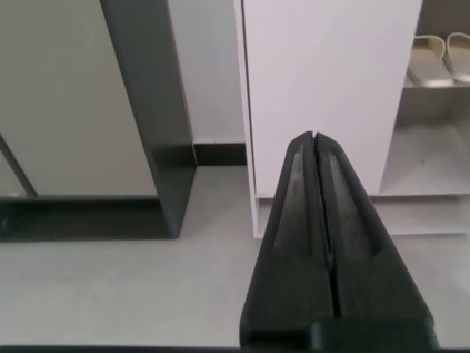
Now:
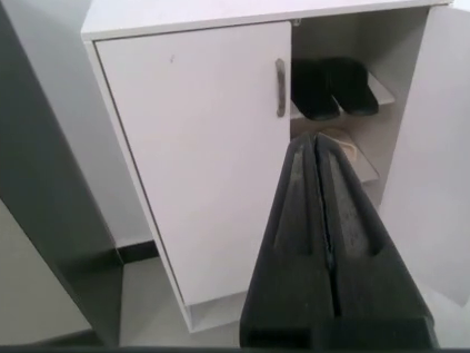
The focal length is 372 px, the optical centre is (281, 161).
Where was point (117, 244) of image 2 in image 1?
[194, 140]
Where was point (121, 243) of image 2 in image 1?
[199, 140]
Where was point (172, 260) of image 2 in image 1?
[258, 120]
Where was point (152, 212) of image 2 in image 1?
[249, 39]
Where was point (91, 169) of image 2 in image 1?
[185, 38]
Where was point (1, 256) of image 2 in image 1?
[86, 63]
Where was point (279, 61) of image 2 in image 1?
out of view
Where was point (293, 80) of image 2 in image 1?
out of view
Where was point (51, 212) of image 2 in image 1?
[141, 41]
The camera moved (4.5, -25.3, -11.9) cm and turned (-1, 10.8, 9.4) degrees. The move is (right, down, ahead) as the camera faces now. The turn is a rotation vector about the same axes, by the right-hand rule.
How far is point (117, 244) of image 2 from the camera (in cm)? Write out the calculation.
Same point in image 1: (194, 140)
Lens distortion: small
Without the rotation = (194, 140) rotated by (1, -10.8, -9.4) degrees = (113, 153)
Disparity in y = 153 − 244 = -91 px
Pixels from centre = 153 − 161 = -8 px
Depth = (focal length × move down − pixels from centre × move ahead) ÷ disparity = (372 × (-25.3) − (-8) × (-11.9)) ÷ (-91) = (-9411.6 − 95.2) ÷ (-91) = -9506.8 ÷ (-91) = 104.5 cm
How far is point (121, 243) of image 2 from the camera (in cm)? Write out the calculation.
Same point in image 1: (199, 140)
Lens distortion: small
Without the rotation = (199, 140) rotated by (1, -10.8, -9.4) degrees = (118, 153)
Disparity in y = 153 − 243 = -90 px
Pixels from centre = 153 − 161 = -8 px
Depth = (focal length × move down − pixels from centre × move ahead) ÷ disparity = (372 × (-25.3) − (-8) × (-11.9)) ÷ (-90) = (-9411.6 − 95.2) ÷ (-90) = -9506.8 ÷ (-90) = 105.6 cm
